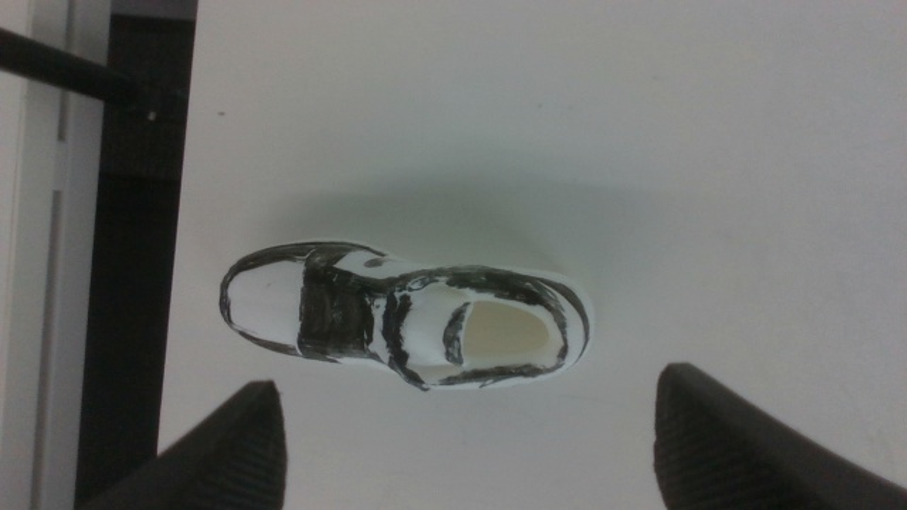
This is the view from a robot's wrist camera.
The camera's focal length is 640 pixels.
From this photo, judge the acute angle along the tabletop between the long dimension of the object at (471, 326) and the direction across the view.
6 deg
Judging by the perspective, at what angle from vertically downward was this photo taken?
7 deg
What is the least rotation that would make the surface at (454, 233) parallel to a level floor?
0 deg
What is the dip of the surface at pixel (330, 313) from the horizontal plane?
22 deg
